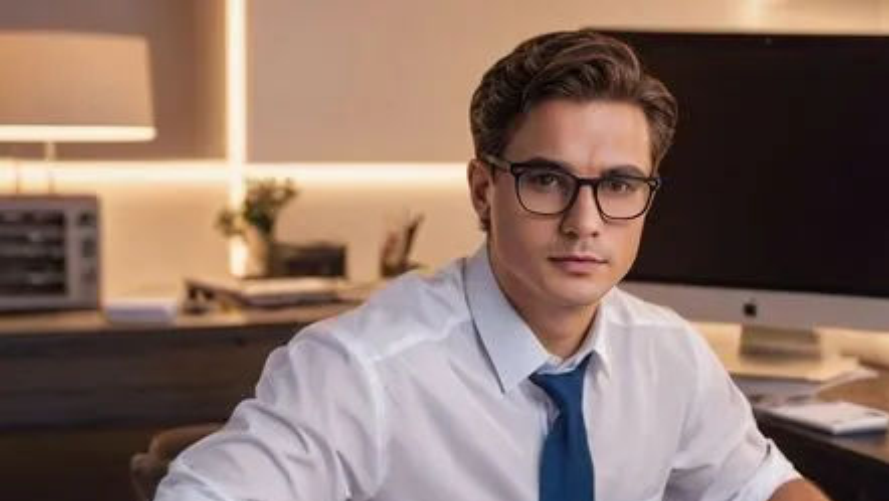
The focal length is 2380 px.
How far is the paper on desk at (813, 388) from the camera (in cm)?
334.4
